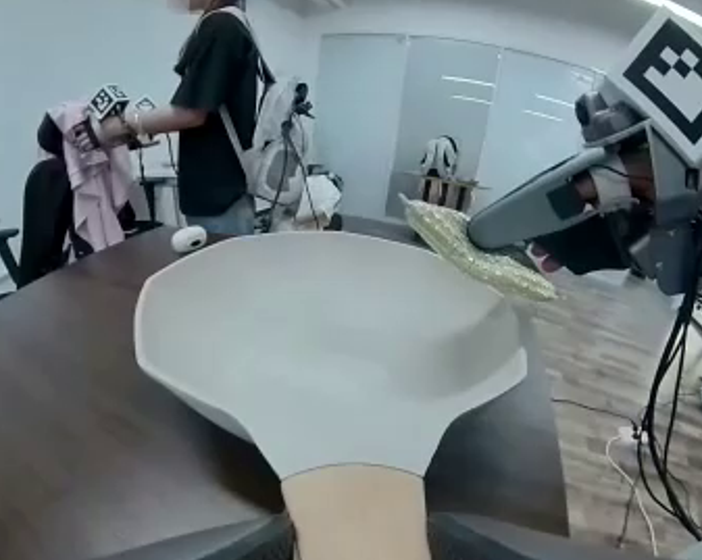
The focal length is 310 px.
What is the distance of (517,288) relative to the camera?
0.19m

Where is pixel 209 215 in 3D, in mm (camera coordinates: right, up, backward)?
(-434, 213, -963)

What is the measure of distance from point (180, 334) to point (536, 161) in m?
4.69

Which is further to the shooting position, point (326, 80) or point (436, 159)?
point (326, 80)

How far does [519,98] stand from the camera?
3.72 m

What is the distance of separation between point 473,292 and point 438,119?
177.15 inches

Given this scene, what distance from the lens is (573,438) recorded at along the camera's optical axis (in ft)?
3.54

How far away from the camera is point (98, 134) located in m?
0.76

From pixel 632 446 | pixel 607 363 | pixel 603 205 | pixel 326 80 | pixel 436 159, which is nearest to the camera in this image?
pixel 603 205

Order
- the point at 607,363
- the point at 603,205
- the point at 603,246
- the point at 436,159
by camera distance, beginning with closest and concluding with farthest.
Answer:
the point at 603,205
the point at 603,246
the point at 607,363
the point at 436,159

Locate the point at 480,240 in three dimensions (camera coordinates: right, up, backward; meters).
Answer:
(0.084, 0.028, -0.205)

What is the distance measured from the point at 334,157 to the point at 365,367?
15.429 feet

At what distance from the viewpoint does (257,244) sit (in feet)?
1.12

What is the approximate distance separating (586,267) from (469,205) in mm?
4286

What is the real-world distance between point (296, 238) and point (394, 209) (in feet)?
14.36

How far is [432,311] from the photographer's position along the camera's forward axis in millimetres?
315

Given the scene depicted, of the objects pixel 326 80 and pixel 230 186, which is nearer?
pixel 230 186

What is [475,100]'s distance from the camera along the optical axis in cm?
390.7

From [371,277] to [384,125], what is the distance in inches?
177.13

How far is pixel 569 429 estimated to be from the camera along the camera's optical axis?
112.8 centimetres

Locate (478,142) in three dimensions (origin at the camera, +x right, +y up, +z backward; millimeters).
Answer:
(1619, 1857, -4028)

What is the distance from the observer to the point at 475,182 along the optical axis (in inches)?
153.81

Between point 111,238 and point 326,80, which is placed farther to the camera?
point 326,80
